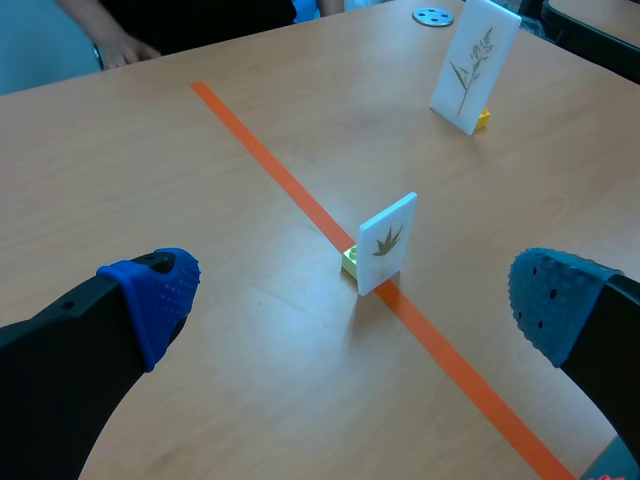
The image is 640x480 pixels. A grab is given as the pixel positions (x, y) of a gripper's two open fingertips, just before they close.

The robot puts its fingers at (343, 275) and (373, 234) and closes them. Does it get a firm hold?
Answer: No

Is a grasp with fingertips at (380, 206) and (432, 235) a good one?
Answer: Yes

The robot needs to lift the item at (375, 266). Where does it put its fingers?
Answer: [[344, 266], [417, 213]]

